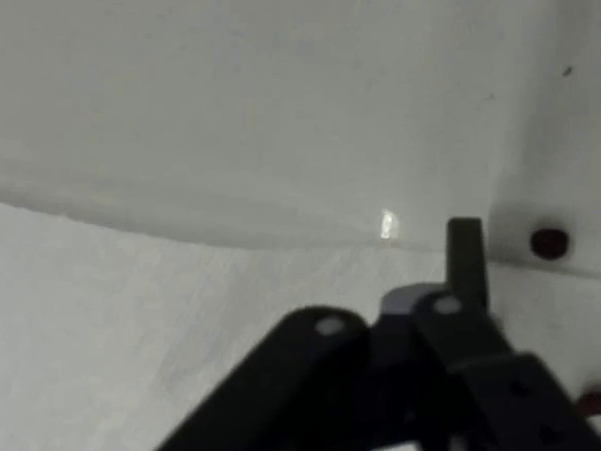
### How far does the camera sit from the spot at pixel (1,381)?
About 208 mm from the camera.

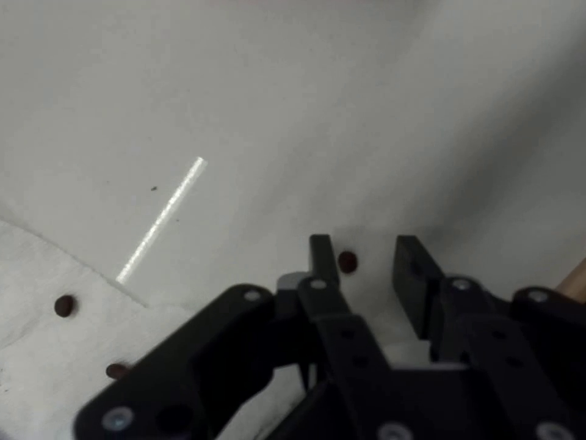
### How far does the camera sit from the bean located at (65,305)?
About 185 mm from the camera.

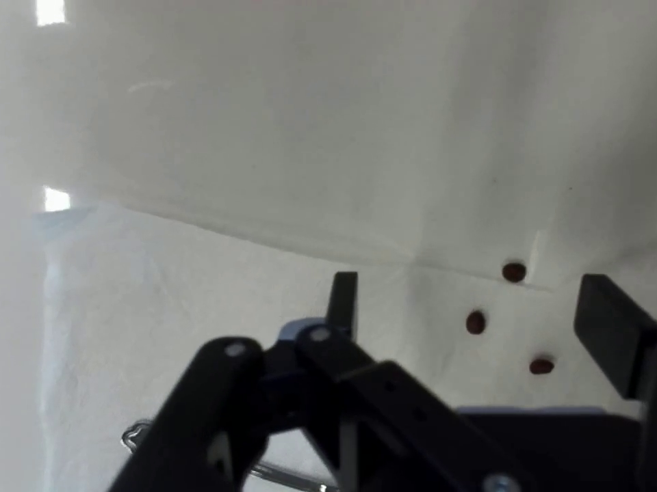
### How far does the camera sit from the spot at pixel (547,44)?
About 171 mm from the camera.

